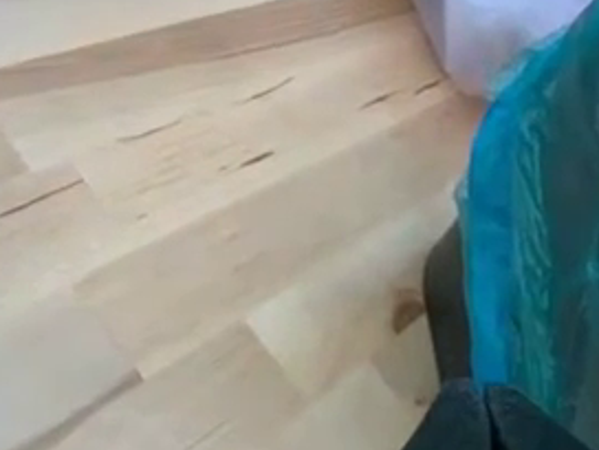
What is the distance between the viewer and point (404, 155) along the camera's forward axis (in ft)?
1.237

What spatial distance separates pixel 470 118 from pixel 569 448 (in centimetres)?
36.2

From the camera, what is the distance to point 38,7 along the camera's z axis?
1.065ft

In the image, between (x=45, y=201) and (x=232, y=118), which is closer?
(x=45, y=201)

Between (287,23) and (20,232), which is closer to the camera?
(20,232)

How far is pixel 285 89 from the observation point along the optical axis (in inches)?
14.31

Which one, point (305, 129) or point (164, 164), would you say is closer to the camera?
point (164, 164)

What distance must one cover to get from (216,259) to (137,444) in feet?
0.267

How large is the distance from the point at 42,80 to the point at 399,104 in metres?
0.178

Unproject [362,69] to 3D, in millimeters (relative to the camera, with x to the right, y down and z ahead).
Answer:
(36, -84, 396)

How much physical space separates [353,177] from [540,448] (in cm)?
28.4

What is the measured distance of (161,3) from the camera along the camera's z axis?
356 millimetres

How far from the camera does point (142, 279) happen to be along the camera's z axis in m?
0.282

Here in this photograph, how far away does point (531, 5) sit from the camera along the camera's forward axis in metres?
0.385

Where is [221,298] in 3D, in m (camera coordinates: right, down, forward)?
(-0.030, 0.030, 0.291)

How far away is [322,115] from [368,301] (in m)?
0.101

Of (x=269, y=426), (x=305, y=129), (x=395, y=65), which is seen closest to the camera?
(x=269, y=426)

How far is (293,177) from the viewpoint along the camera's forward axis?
1.108ft

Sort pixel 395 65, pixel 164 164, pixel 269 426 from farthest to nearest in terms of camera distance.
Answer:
pixel 395 65 > pixel 164 164 > pixel 269 426

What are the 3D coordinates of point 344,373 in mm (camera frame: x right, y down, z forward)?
(19, 62, 296)

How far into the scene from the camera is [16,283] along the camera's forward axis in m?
0.262

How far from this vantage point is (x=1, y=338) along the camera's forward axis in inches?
9.87

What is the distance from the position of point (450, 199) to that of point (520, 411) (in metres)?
0.295
